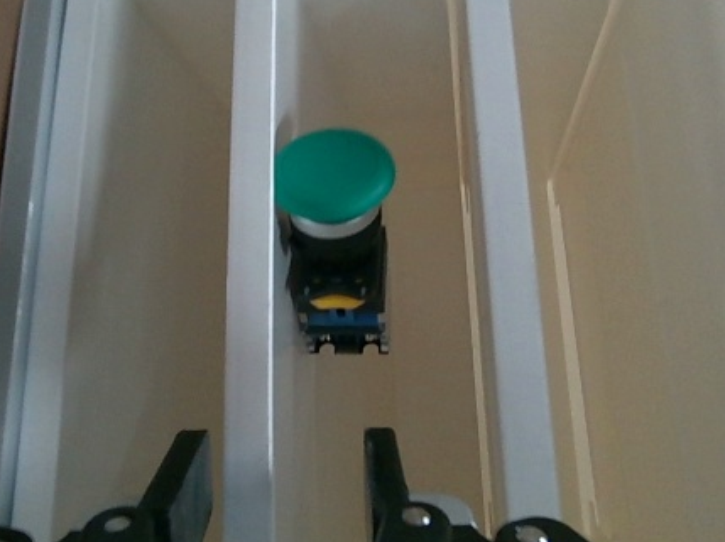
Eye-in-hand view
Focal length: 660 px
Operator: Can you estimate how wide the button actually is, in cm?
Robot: Edge to edge, the button spans 3.4 centimetres.
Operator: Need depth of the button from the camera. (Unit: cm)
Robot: Along the camera's viewing axis, the button is 19.2 centimetres out.
